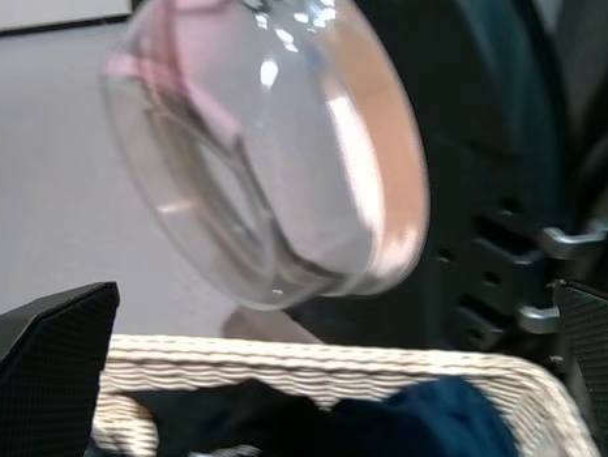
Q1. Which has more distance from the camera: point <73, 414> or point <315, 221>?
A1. Point <315, 221>.

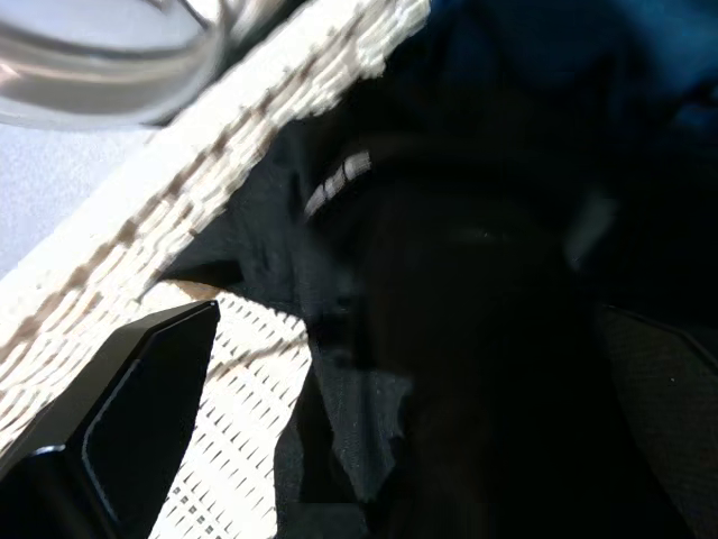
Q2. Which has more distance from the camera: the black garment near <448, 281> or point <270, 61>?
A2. Point <270, 61>.

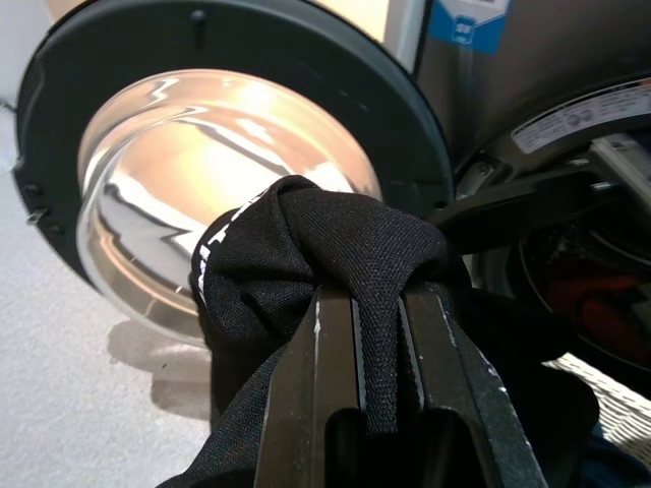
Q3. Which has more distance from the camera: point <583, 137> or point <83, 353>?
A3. Point <83, 353>.

